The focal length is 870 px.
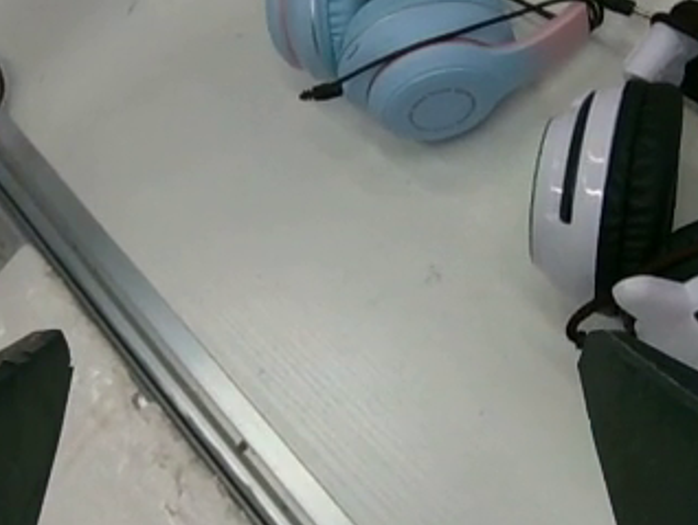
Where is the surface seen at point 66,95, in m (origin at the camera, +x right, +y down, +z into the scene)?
(-0.191, -0.113, 0.575)

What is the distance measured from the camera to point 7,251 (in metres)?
0.548

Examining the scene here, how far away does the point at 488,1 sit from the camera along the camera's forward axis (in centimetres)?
40.4

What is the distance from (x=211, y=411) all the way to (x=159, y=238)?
0.368ft

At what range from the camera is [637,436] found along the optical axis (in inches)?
5.01

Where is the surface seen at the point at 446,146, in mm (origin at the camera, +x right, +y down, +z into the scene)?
(52, -62, 457)

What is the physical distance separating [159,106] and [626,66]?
0.296 meters

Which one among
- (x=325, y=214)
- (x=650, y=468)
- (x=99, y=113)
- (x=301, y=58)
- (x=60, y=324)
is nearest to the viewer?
(x=650, y=468)

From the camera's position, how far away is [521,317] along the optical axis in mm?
417

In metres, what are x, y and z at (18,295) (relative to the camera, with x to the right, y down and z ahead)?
(-0.206, 0.020, 0.535)

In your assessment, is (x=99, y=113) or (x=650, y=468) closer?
(x=650, y=468)

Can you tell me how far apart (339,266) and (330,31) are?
4.82 inches

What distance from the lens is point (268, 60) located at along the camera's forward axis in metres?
0.518

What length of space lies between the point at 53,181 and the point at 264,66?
161 mm

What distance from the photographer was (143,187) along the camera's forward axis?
52.7 cm

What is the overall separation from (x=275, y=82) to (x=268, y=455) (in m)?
0.216

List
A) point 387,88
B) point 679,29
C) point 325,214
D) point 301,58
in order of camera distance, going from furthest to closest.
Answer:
point 325,214
point 301,58
point 387,88
point 679,29

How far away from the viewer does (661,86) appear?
339mm

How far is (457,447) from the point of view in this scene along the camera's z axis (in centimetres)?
41.2

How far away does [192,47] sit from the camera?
1.786ft

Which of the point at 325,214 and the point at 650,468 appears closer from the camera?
the point at 650,468

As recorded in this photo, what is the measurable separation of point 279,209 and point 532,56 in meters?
0.162
